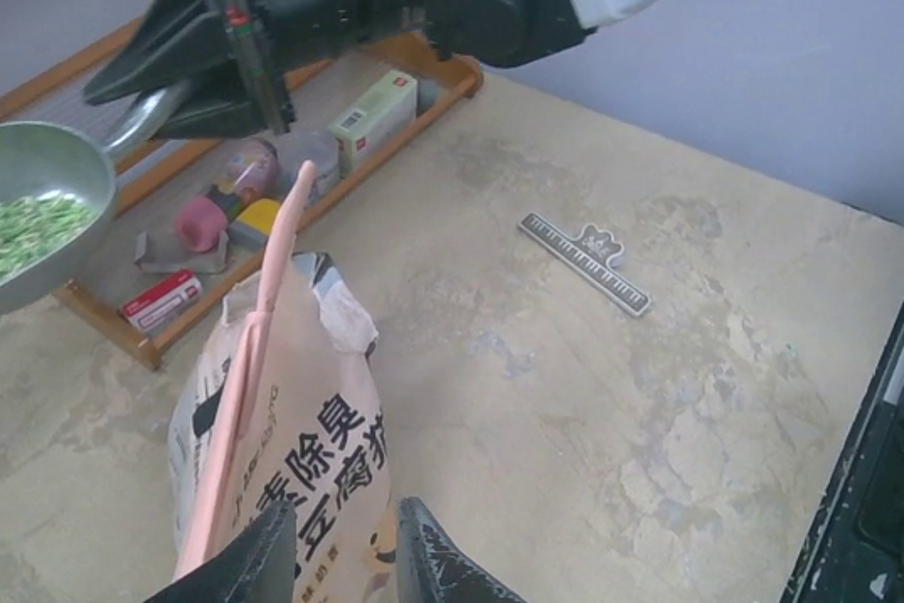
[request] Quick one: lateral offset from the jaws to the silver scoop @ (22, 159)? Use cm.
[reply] left 16.6
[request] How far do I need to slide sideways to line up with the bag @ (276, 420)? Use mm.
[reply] left 35
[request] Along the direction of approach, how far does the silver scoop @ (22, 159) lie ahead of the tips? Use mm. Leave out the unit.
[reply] 222
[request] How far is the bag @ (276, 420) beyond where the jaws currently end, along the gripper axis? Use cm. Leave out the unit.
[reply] 10.2
